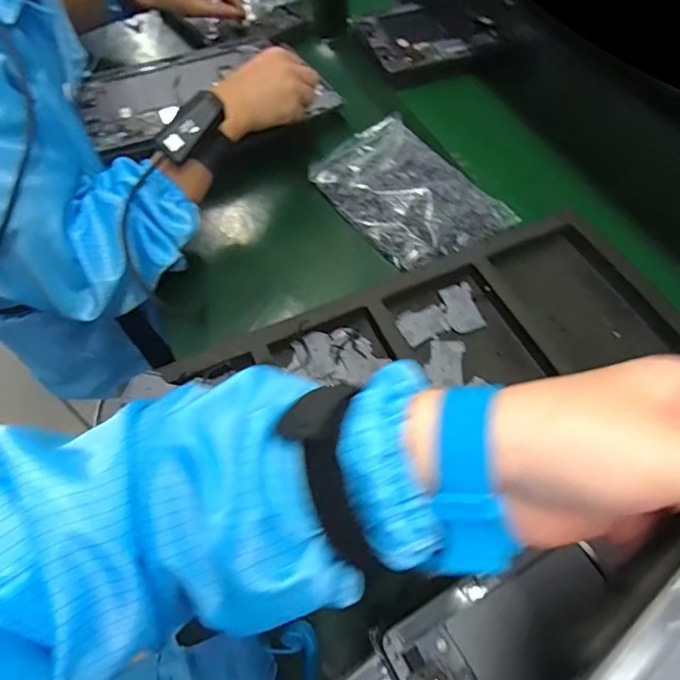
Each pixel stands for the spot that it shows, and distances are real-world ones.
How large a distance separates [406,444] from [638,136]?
762mm

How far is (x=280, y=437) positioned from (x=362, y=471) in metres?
0.040

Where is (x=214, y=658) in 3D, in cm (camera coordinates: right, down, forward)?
(-12.6, 31.8, 52.3)

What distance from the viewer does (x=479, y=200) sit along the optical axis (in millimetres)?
572

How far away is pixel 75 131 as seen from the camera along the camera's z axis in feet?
1.686

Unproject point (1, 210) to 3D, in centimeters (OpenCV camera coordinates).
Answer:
(-26.1, -10.0, 40.2)

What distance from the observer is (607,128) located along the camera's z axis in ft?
2.463

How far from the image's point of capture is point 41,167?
412mm

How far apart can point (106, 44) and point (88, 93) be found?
21.3cm

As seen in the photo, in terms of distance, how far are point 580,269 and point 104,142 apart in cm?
53.8

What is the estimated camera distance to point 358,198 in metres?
0.583

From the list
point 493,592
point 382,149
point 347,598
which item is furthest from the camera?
point 382,149

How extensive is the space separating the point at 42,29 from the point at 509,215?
495 mm

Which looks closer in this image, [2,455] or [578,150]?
[2,455]

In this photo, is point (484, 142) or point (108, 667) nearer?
point (108, 667)

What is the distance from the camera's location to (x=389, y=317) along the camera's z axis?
497mm

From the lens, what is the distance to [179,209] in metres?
0.480

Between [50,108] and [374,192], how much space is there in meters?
0.322

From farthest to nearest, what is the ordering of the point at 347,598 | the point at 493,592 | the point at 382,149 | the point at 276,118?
1. the point at 382,149
2. the point at 276,118
3. the point at 493,592
4. the point at 347,598

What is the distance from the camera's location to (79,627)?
198 mm

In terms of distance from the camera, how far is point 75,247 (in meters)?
0.443

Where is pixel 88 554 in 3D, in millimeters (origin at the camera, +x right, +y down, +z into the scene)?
(-98, 84, 205)

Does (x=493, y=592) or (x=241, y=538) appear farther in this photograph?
(x=493, y=592)
